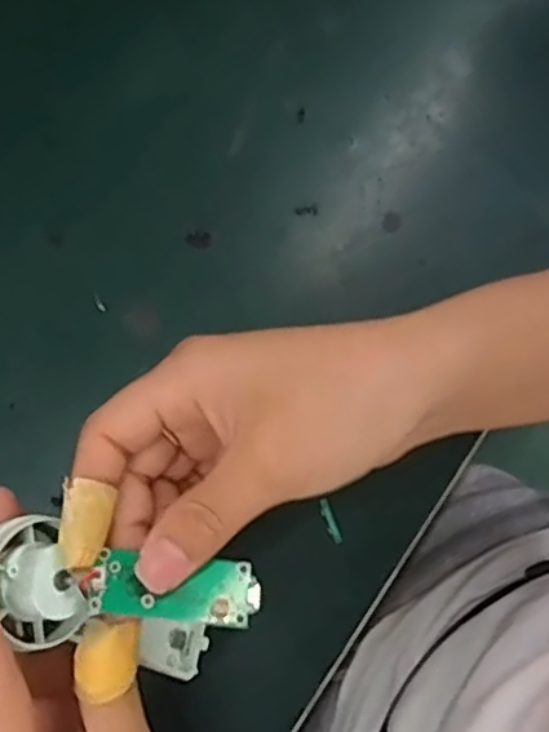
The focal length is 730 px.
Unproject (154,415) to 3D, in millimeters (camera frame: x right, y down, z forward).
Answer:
(-38, 14, 230)

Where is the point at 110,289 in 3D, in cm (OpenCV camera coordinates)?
(-8.2, -4.0, 35.5)

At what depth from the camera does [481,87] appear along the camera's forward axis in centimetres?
51.2

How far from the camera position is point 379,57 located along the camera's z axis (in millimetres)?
491

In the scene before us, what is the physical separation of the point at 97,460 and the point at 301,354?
0.236ft

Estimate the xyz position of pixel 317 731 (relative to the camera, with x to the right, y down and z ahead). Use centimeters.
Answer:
(2.2, 19.9, 43.4)

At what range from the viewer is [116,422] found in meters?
0.230

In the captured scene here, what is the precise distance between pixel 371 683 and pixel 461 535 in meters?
0.111

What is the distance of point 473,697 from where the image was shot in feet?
1.113

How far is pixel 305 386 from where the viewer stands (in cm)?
22.4

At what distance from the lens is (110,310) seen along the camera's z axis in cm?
35.4

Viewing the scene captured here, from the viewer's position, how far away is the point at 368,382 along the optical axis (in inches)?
9.07

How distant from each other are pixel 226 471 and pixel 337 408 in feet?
0.127

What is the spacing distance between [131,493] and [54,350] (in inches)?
5.23

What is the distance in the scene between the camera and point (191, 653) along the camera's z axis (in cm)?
28.0

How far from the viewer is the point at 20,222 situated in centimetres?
35.8
